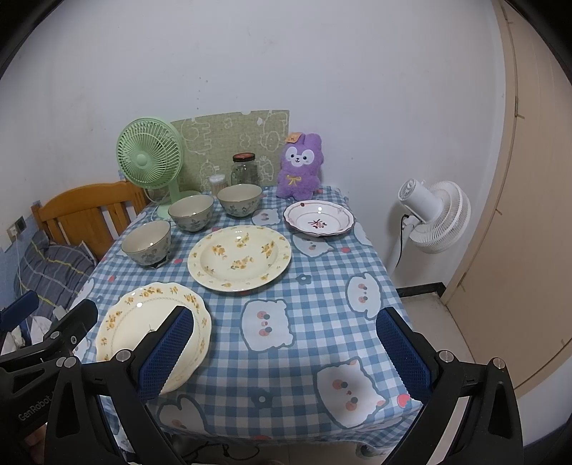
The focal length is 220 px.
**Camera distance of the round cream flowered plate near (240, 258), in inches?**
It's about 18.1 in away.

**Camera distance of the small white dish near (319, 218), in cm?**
The camera is 59.3 cm from the small white dish near (319, 218).

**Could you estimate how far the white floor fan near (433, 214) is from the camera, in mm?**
Around 641 mm.

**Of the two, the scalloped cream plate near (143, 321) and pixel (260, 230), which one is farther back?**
Pixel (260, 230) is more distant.

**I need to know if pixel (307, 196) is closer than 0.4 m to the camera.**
no

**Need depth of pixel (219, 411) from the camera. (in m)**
It's roughly 0.217 m from the lens.

